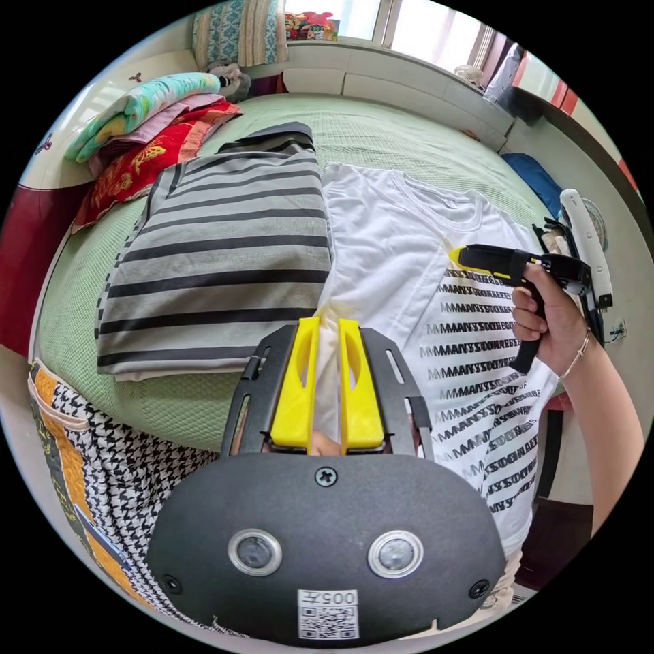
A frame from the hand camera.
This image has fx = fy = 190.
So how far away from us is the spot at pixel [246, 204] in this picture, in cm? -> The spot at pixel [246, 204] sits about 17.3 centimetres away.
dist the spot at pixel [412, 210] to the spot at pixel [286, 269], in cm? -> Looks like 23.0 centimetres.
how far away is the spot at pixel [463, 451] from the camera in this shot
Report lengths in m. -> Estimated at 0.154 metres.
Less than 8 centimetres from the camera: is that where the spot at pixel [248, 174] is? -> No.
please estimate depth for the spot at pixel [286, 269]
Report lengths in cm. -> Estimated at 17.0 centimetres.
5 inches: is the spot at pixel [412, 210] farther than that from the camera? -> Yes.
